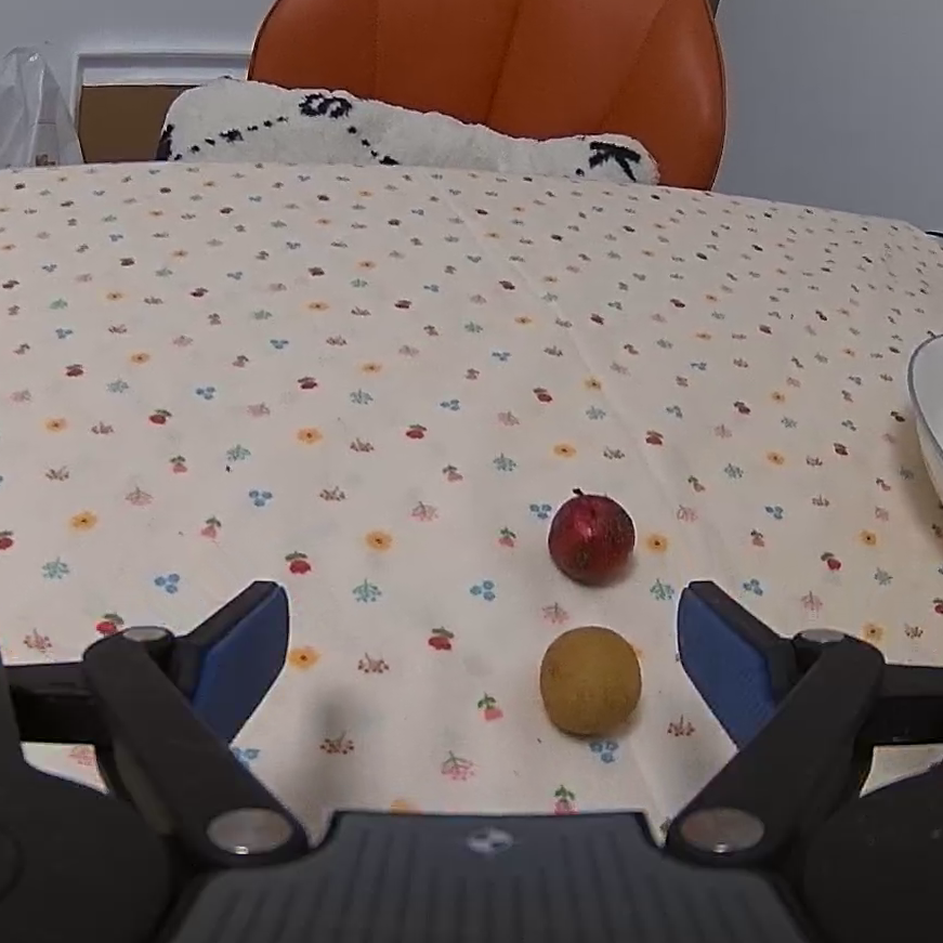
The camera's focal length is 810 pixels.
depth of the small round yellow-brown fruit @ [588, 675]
183mm.
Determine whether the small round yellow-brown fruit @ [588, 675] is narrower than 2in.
Yes.
